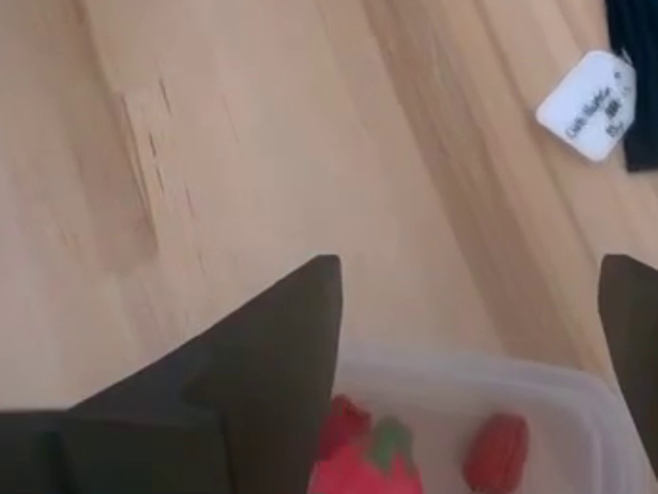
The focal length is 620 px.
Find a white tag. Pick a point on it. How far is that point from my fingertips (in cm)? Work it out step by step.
Where the fingertips would meet: pixel (480, 274), depth ≈ 10.9 cm
White tag: pixel (586, 105), depth ≈ 26.8 cm
Forward = object depth − fingertip depth = 26.8 − 10.9 = 15.9 cm
Right of the fingertips ≈ 6.2 cm
Down from the fingertips ≈ -4.6 cm
Total distance = √(forward² + right² + down²) = √(15.9² + 6.2² + (-4.6)²) = 17.7 cm
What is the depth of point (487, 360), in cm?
23.8
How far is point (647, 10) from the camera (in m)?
0.277
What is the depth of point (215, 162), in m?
0.250
